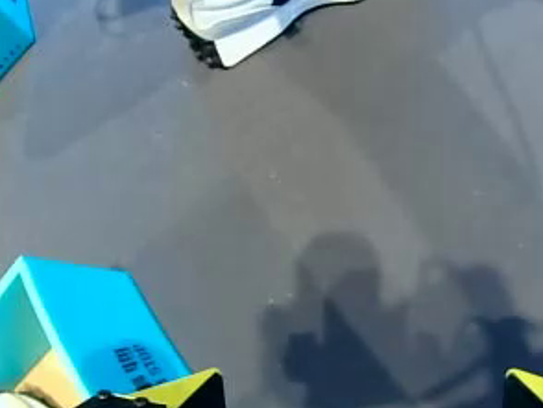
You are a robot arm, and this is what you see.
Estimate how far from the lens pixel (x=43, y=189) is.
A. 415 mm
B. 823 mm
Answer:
A
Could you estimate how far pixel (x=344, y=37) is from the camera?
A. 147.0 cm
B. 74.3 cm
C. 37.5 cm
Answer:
C
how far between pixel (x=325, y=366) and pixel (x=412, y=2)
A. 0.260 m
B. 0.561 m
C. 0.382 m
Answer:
C
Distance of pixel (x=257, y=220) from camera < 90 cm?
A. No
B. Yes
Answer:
B
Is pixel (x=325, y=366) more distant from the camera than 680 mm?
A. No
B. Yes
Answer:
A
